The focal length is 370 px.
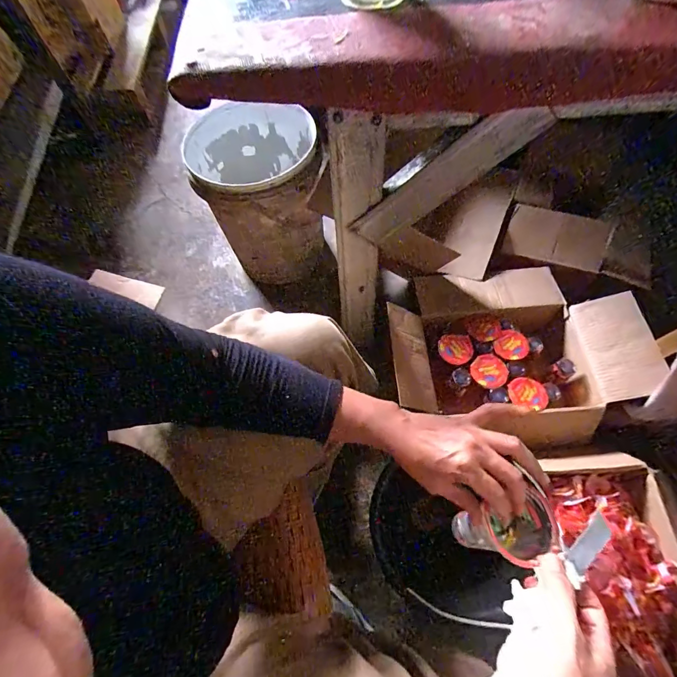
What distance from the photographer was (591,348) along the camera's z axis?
779 millimetres

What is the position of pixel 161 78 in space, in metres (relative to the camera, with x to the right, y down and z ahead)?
(-0.545, -0.802, 1.145)

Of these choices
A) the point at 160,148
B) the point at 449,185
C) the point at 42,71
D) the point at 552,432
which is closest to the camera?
the point at 449,185

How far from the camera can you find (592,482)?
689mm

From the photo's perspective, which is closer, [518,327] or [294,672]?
[294,672]

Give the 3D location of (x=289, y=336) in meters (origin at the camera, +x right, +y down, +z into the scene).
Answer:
(-0.061, -0.002, 0.466)

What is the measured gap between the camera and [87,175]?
1.207m

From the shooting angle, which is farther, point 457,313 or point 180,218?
point 180,218

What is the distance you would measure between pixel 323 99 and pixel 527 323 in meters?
0.650

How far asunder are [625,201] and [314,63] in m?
0.791

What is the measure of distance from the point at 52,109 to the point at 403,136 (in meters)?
1.147

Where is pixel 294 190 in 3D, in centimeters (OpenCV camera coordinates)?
(-9.4, -31.6, 79.5)

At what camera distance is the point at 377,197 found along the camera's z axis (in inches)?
21.72

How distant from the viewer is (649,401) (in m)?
0.702

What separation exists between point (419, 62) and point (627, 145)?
63.6cm

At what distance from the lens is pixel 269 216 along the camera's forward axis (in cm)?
83.7

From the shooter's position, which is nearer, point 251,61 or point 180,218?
point 251,61

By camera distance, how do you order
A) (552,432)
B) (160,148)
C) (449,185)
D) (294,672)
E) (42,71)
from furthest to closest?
1. (160,148)
2. (42,71)
3. (552,432)
4. (449,185)
5. (294,672)

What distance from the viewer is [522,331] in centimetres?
83.0

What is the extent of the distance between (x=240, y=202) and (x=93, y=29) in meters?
0.847

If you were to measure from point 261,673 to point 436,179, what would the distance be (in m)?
0.605

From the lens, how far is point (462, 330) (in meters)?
0.829

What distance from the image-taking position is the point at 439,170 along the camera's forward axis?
508mm
